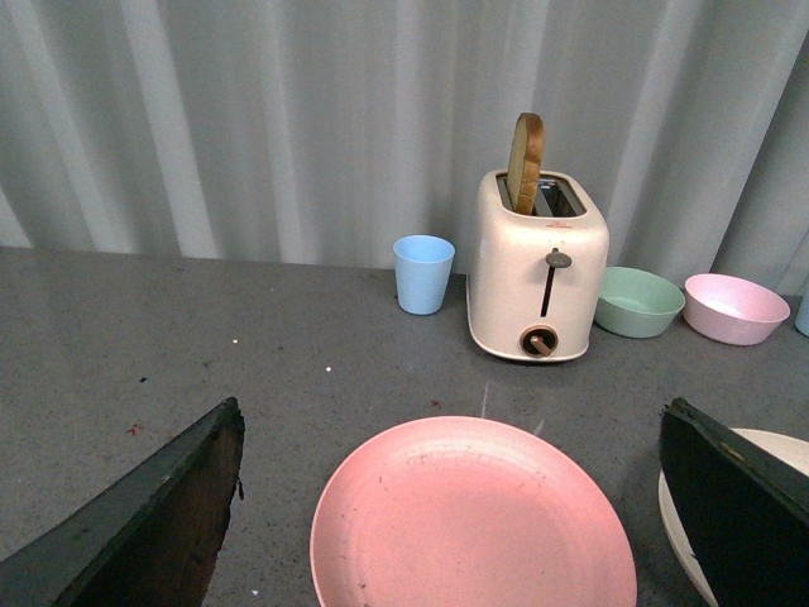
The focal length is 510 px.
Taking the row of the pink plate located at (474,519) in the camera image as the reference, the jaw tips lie above it.
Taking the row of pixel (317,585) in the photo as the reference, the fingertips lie above it.
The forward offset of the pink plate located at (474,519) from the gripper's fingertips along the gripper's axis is 18.6 cm.
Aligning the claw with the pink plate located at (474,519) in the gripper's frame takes 4.8 cm right and 27.4 cm down.
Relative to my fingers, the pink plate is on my right.
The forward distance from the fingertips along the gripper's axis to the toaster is 37.8 cm.
